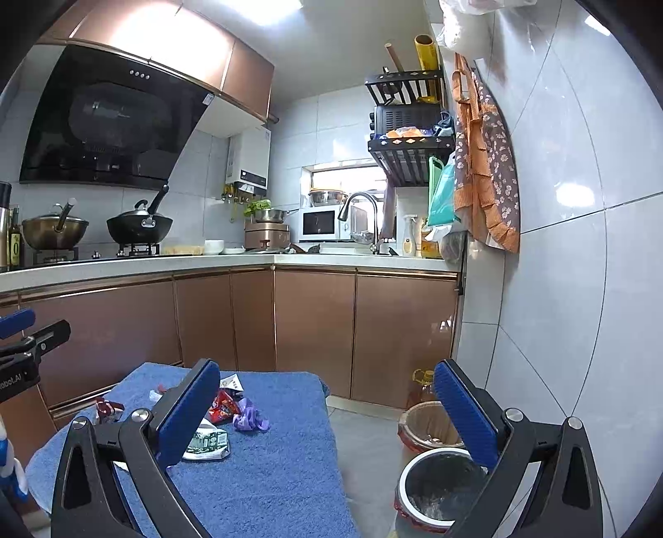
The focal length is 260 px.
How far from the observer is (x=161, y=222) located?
83.7cm

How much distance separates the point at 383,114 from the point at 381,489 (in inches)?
64.26

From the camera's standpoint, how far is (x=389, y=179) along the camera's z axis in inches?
54.08

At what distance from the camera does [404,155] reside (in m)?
1.013

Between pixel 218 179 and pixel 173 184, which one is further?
pixel 218 179

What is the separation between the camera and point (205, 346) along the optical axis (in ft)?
3.003

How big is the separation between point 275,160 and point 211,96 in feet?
3.194

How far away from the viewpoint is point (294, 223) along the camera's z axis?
182.1 cm

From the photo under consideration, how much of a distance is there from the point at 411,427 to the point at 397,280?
588 millimetres

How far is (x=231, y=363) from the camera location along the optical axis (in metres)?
1.050

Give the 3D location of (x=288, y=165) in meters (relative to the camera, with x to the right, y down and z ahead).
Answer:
(-0.300, -0.953, 1.814)

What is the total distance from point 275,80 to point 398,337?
1.975m

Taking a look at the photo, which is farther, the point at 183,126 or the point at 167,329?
the point at 183,126

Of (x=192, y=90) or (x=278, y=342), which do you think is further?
(x=278, y=342)

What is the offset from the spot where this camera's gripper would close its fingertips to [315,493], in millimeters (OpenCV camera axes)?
(-18, 272, 160)

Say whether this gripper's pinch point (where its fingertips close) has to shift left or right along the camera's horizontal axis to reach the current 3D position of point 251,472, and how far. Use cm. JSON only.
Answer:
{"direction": "left", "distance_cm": 12.4}

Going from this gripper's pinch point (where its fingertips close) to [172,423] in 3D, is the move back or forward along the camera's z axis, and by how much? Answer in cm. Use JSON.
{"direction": "back", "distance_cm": 6.4}

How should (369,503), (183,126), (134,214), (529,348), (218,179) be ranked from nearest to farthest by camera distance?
(529,348) < (369,503) < (134,214) < (183,126) < (218,179)

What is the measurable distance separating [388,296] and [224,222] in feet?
4.018

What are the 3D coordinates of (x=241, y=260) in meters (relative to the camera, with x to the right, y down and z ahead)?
(-0.372, -0.119, 1.067)

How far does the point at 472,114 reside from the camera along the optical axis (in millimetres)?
600

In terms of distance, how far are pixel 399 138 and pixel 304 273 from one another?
0.764 m

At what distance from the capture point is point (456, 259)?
2.682ft

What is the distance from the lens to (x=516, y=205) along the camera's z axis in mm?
522

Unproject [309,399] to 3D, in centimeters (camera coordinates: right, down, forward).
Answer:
(-4.3, 26.9, 56.8)

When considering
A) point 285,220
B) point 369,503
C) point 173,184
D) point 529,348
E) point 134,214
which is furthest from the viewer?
point 285,220

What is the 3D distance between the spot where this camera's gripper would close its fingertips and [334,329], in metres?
1.070
